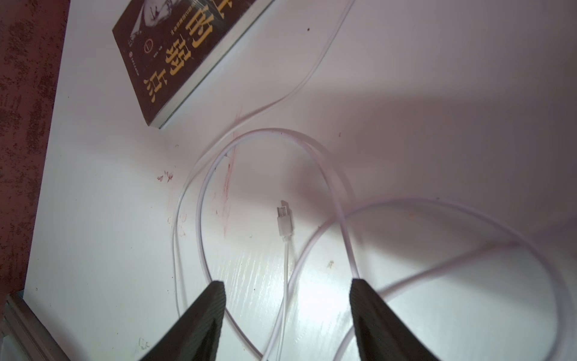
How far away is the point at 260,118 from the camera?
0.182 meters

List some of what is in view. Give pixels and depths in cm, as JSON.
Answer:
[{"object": "table", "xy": [437, 78], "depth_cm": 13.0}]

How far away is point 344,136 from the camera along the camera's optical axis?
15.2 centimetres

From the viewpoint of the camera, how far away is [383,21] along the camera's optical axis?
144 millimetres

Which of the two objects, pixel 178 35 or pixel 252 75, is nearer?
pixel 252 75

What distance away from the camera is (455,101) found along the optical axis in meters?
0.126

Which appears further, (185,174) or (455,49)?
(185,174)

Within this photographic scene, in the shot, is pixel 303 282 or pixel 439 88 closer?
pixel 439 88

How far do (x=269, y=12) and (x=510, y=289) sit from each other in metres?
0.252

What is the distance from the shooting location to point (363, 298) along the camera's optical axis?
3.22 inches

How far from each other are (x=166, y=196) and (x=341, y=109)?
20.2cm

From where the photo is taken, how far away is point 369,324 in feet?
0.250

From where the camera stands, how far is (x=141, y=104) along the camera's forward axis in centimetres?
23.2

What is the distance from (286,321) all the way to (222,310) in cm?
9.2

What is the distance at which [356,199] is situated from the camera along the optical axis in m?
0.146

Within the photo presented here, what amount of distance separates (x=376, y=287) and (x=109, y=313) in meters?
0.326

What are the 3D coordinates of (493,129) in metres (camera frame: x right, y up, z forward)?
(0.122, 0.026, 0.118)

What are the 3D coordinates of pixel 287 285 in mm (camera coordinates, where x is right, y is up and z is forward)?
(2, -80, 163)
